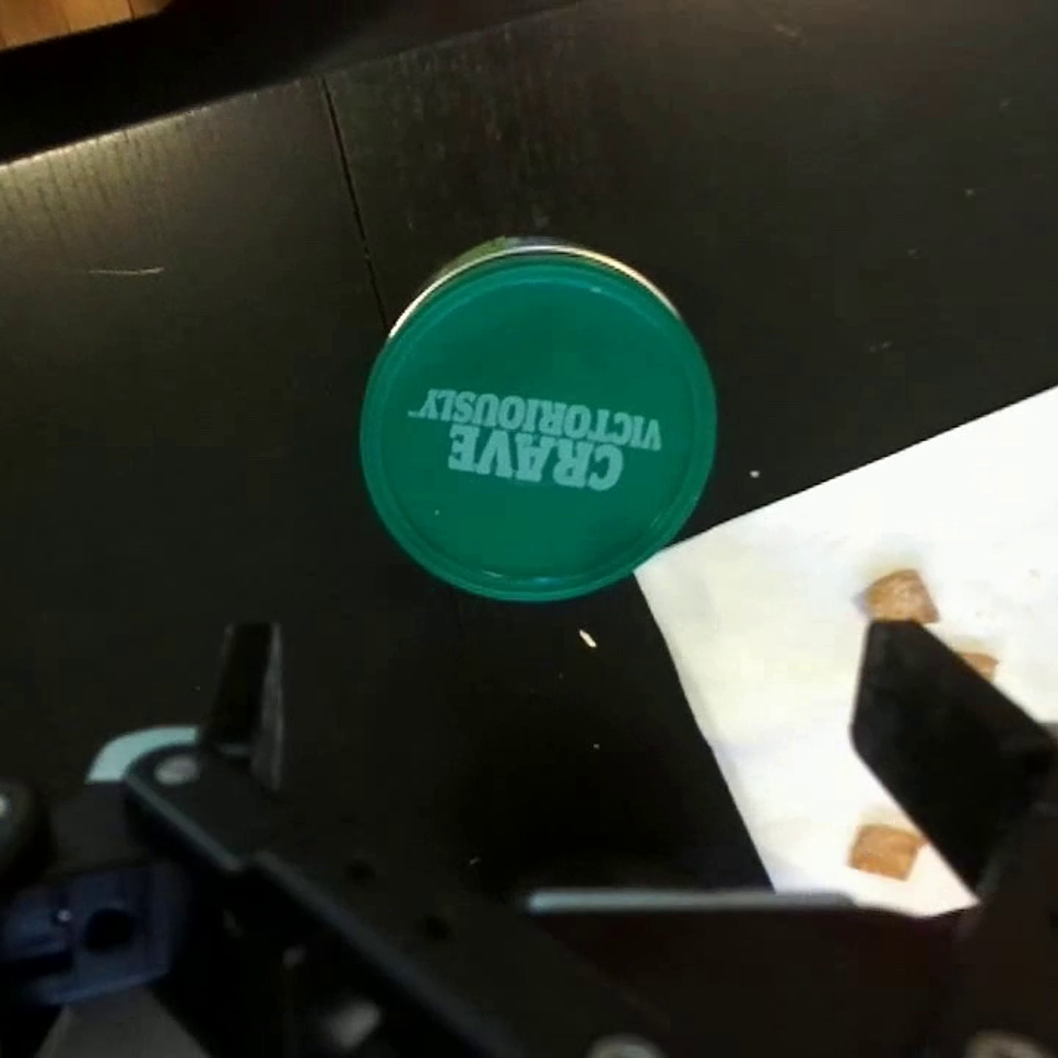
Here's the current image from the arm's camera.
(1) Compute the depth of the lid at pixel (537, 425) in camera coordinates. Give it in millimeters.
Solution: Its depth is about 269mm.
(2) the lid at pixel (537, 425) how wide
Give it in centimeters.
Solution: The lid at pixel (537, 425): about 8.9cm.
